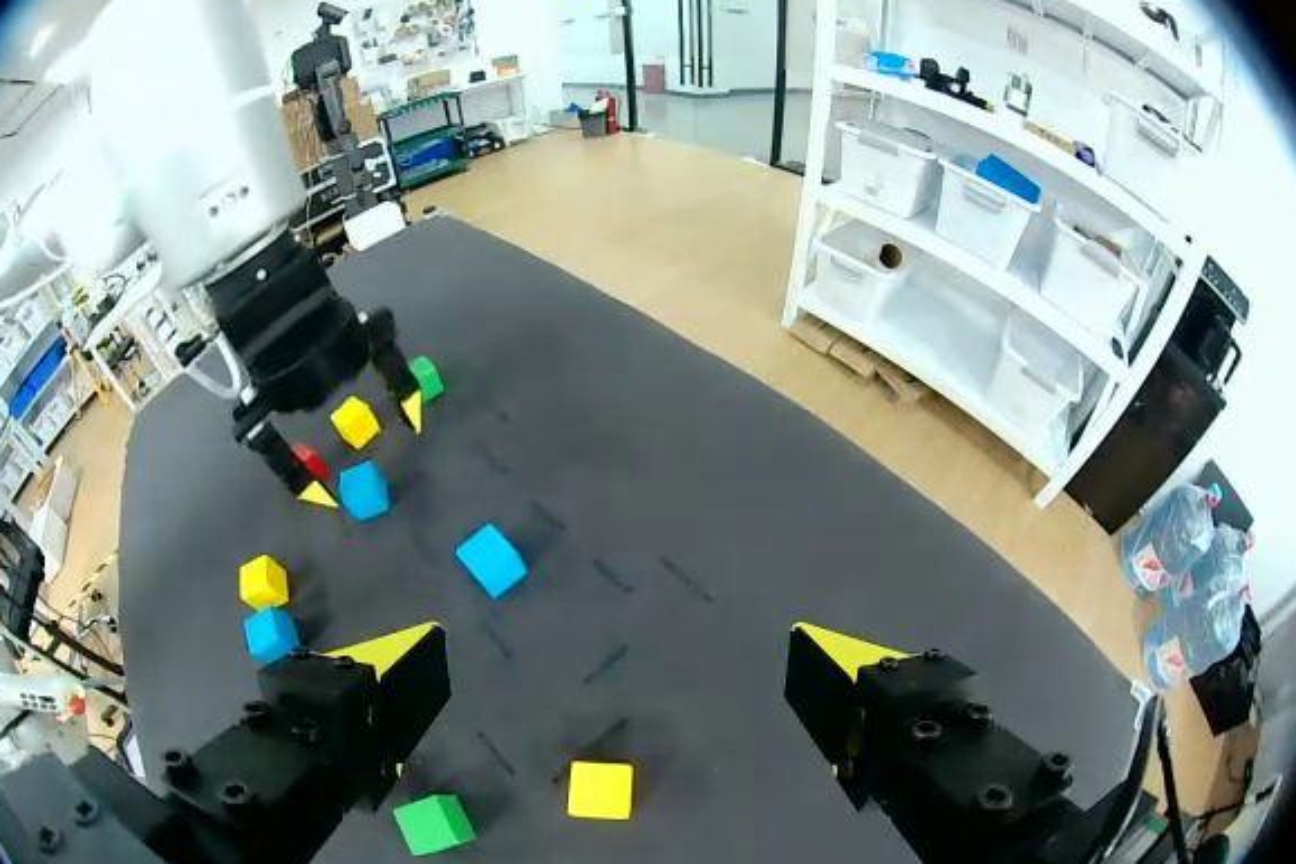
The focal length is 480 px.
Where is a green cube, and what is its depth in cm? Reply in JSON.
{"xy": [433, 827], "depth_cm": 17.7}
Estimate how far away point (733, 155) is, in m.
2.876
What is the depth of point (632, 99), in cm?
294.9
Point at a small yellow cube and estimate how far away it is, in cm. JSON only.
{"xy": [265, 580], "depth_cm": 26.6}
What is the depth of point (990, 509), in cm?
108.4
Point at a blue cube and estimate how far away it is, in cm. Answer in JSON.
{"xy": [493, 560], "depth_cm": 28.0}
